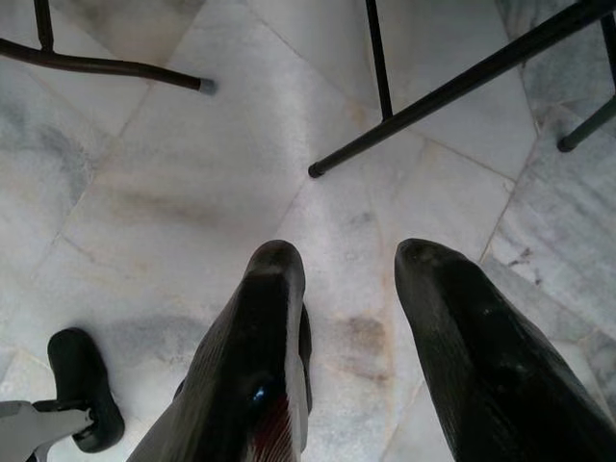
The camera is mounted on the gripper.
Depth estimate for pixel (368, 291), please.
~65cm
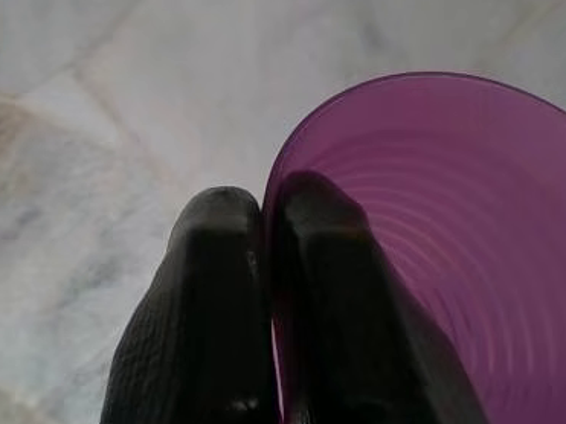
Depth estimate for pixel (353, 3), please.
~68cm
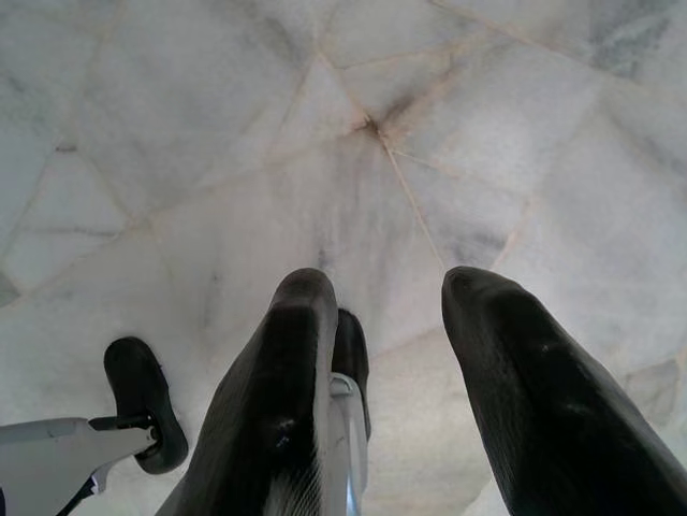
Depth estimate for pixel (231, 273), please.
~65cm
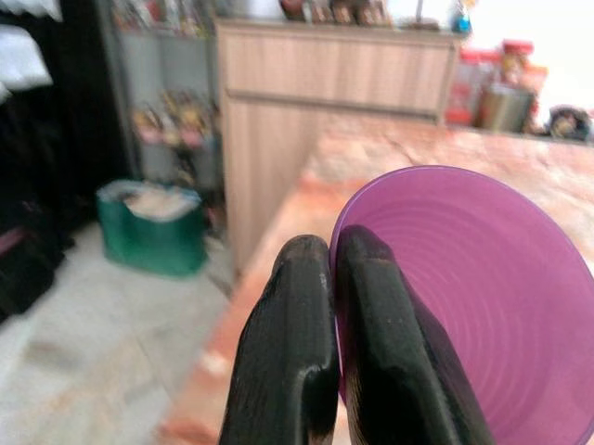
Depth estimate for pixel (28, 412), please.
~94cm
